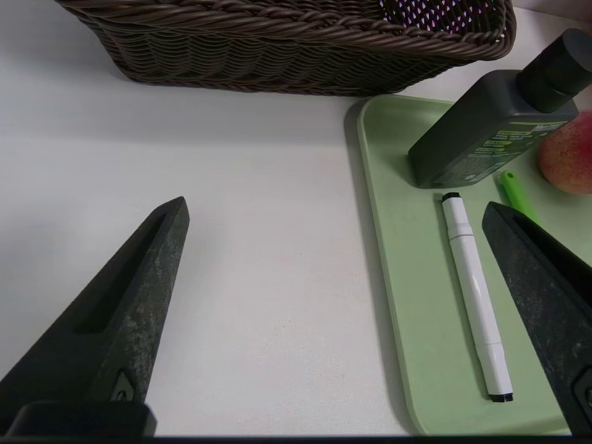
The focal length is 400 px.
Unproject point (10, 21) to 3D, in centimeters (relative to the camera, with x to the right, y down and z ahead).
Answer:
(-19.9, -14.0, 27.9)

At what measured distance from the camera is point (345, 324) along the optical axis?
10.35 inches

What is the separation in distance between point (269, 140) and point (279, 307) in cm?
12.5

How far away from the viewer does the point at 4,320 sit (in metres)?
0.213

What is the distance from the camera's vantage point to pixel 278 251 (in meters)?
0.269

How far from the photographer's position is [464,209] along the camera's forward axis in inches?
12.10

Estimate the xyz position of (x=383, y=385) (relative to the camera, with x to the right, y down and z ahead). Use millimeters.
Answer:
(57, 106, 254)

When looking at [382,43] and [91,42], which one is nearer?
[382,43]

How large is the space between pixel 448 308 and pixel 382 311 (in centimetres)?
5.3

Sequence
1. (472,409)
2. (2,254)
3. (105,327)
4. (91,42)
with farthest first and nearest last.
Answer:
1. (91,42)
2. (472,409)
3. (2,254)
4. (105,327)

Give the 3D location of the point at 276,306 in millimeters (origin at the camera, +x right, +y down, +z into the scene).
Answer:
(-12, 54, 255)

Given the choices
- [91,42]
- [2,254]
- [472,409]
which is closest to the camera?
[2,254]

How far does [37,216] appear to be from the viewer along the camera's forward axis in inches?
9.32

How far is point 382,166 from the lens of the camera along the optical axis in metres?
0.316

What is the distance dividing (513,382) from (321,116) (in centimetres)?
24.6

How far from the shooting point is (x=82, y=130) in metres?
0.264

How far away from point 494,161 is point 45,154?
0.306 m

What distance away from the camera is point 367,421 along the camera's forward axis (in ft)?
0.798

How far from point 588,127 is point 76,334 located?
1.260 feet

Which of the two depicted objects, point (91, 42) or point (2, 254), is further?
point (91, 42)

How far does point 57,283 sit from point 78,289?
0.011 metres

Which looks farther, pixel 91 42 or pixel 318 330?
pixel 91 42

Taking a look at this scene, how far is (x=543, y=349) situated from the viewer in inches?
3.70
